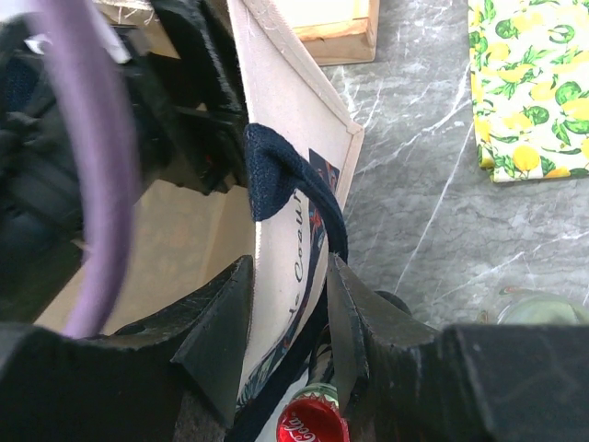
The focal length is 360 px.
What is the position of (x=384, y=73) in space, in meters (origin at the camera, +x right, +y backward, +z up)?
(0.087, -0.380, 0.154)

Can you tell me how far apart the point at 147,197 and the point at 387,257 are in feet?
0.757

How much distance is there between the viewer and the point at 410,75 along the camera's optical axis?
14.63 inches

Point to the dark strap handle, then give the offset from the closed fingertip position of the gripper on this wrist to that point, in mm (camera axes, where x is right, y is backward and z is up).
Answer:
(276, 166), offset (-5, 2, 40)

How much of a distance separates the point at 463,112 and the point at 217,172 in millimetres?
272

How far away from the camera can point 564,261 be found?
1.028 ft

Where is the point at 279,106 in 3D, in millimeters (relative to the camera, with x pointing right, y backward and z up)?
(-10, -169, 53)

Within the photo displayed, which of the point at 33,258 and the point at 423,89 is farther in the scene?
the point at 423,89

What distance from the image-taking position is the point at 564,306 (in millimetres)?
212

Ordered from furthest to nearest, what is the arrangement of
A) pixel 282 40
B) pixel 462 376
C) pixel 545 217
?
pixel 545 217 > pixel 282 40 > pixel 462 376

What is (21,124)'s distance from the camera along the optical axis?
134 millimetres

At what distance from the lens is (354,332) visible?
7.6 cm

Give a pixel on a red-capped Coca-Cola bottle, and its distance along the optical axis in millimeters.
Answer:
[308, 425], 129 millimeters

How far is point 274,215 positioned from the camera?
15.2 cm

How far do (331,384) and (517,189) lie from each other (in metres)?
0.278

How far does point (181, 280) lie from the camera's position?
1.247 ft

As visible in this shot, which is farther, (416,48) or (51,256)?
(416,48)

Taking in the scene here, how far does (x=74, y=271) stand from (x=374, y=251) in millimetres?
276

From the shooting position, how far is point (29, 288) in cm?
13.0
